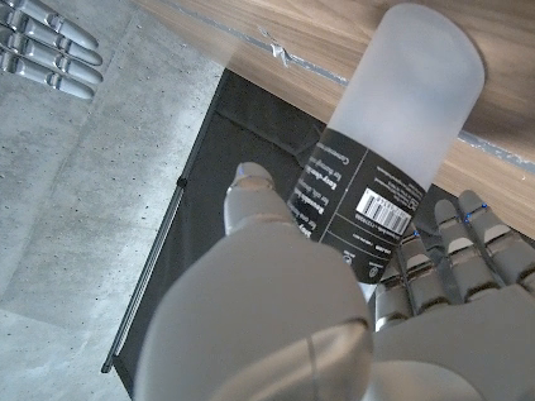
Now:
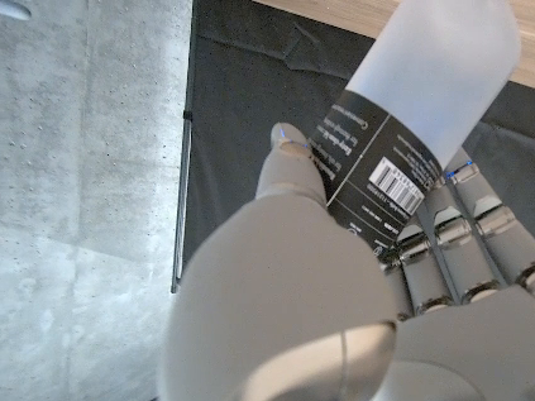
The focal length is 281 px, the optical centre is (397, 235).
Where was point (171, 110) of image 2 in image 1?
[166, 173]
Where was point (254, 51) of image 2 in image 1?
[268, 140]
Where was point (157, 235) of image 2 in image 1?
[107, 300]
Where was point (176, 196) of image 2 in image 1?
[144, 259]
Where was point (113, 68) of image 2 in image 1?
[113, 128]
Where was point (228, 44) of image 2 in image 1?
[243, 127]
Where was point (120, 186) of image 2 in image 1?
[80, 244]
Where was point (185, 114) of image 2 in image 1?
[180, 180]
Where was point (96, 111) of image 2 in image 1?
[79, 166]
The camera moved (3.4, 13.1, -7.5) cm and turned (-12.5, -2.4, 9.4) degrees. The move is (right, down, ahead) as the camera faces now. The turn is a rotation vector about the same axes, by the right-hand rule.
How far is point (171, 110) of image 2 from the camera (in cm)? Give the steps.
Match in image 1: (166, 173)
Lens distortion: small, but non-square pixels can throw off triangulation
Depth ≈ 91.9 cm
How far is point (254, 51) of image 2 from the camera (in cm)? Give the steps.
Match in image 1: (268, 140)
Lens distortion: small, but non-square pixels can throw off triangulation
Depth ≈ 75.2 cm
